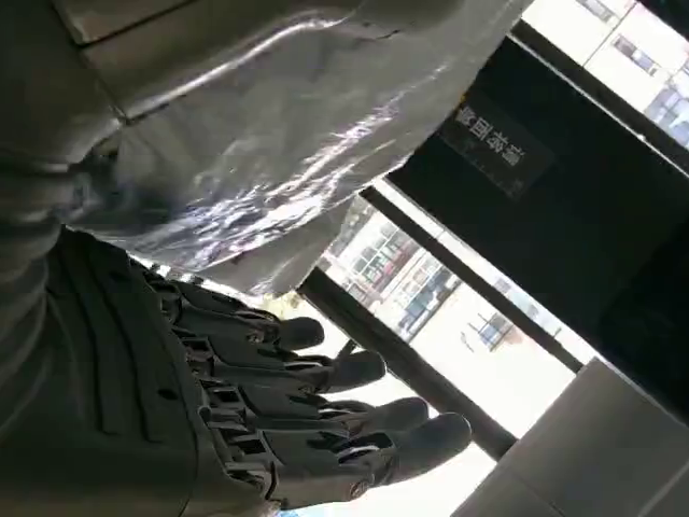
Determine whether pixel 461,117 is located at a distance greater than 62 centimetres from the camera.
No

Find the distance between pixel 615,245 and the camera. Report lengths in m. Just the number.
0.330

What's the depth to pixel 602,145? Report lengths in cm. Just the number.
33.5

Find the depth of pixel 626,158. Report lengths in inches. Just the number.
13.1

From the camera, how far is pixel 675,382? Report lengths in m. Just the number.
0.319

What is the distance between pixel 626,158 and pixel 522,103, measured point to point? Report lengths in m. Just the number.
0.086

